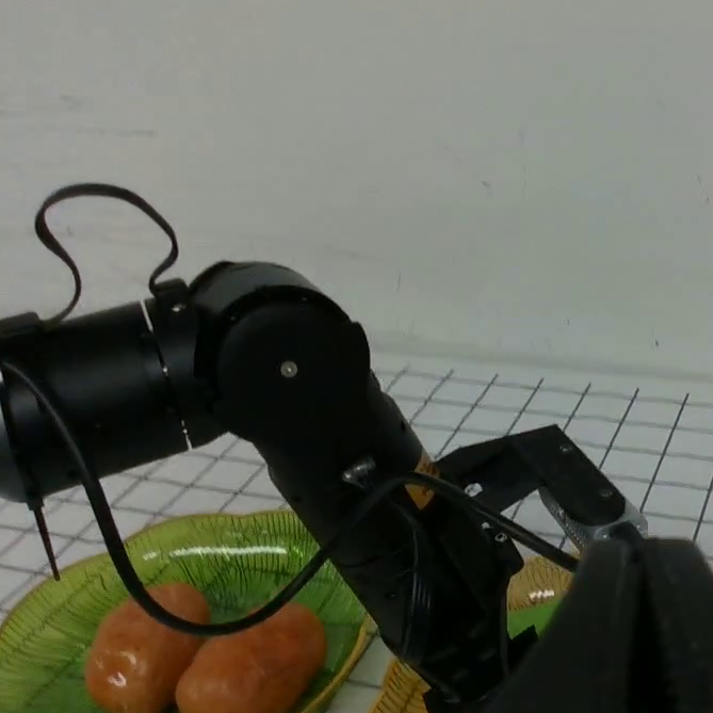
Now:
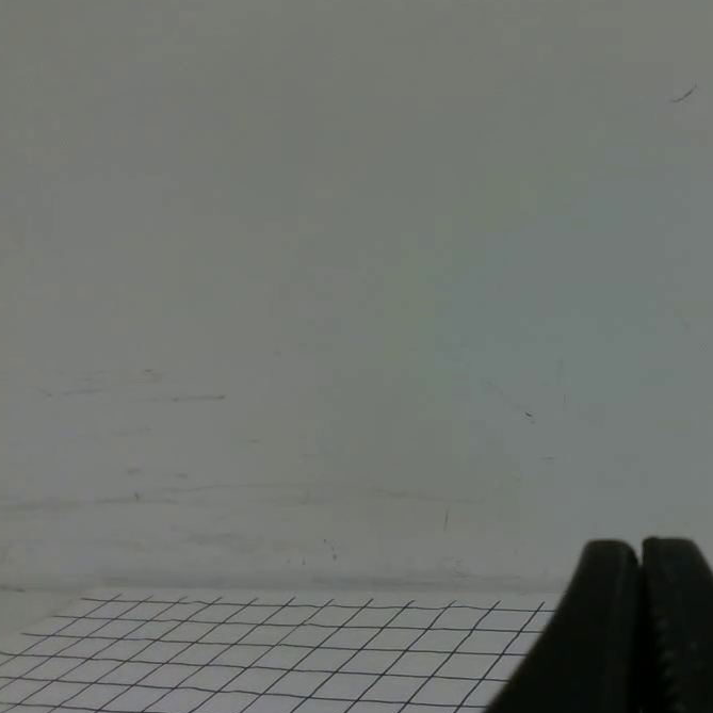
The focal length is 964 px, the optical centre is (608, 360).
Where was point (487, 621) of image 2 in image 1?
[442, 392]
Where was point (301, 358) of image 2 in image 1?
[238, 106]
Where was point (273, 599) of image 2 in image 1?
hidden
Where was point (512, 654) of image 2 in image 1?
[467, 431]
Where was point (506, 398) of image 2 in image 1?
[464, 169]
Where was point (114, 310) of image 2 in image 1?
[22, 32]
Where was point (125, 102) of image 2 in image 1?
out of view
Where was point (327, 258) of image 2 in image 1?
out of view
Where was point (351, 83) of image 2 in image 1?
out of view
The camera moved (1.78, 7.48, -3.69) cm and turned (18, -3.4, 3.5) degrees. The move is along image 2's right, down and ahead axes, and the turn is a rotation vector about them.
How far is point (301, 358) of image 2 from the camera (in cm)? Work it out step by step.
Match in image 1: (238, 106)
Lens distortion: small
Corrected for the turn = (238, 106) rotated by (-18, 3.4, -3.5) degrees = (307, 437)
Parallax in y = 437 - 358 = 79 px
Pixels from centre = 437 - 360 = 77 px
Depth = (focal length × move down - pixels from centre × move ahead) / parallax = (964 × 7.48 - 77 × (-3.69)) / 79 = (7210.72 - (-284.13)) / 79 = 7494.85 / 79 = 94.9 cm
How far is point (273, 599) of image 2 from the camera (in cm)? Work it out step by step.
Match in image 1: hidden, so can't triangulate
Estimated depth ≈ 103.9 cm
